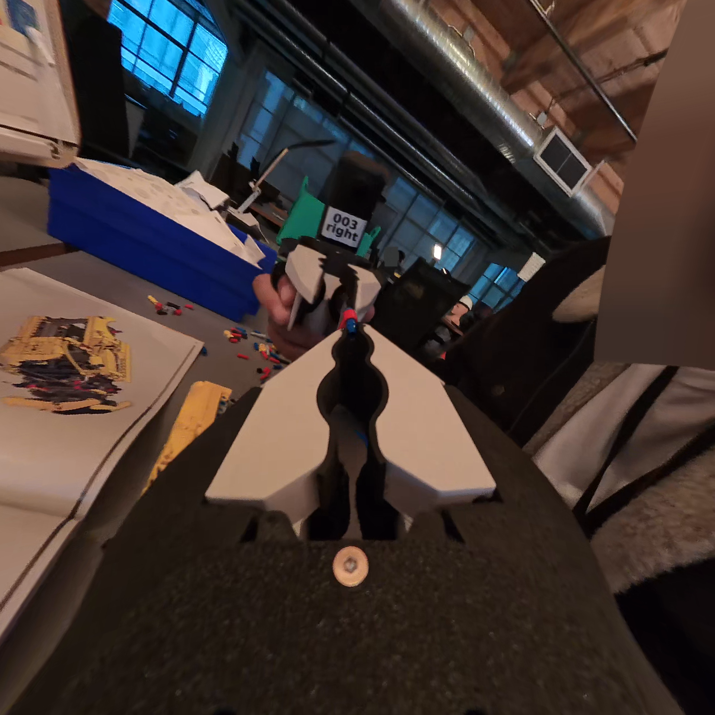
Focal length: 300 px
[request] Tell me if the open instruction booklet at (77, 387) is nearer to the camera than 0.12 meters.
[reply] no
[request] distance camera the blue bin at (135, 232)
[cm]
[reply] 41.1 centimeters
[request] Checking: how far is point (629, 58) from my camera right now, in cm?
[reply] 265.4 centimeters
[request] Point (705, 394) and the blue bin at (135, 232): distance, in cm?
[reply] 63.2 centimeters
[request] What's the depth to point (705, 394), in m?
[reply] 0.231 meters
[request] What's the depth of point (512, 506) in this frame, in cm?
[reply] 6.3 centimeters
